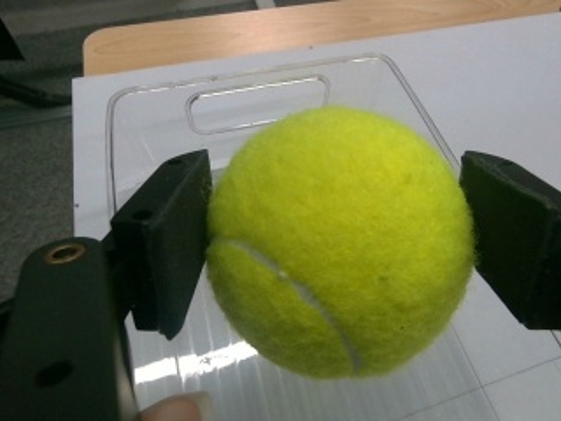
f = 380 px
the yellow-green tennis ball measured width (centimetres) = 6.7
